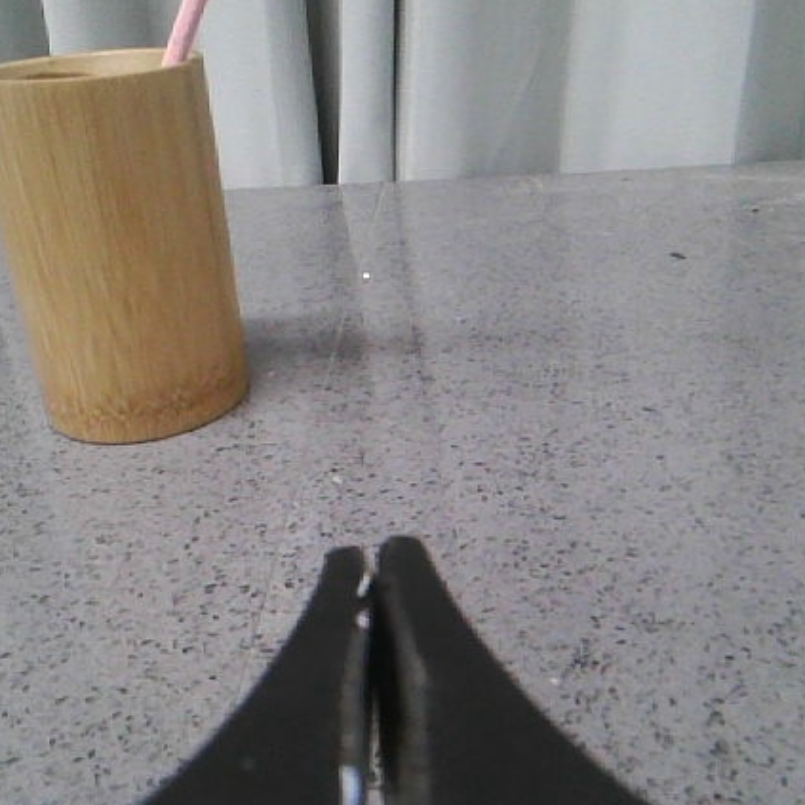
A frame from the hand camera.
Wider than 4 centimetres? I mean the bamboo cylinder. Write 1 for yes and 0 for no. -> 1
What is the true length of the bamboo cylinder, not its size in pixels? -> About 15.1 centimetres
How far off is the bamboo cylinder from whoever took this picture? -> About 30.5 centimetres
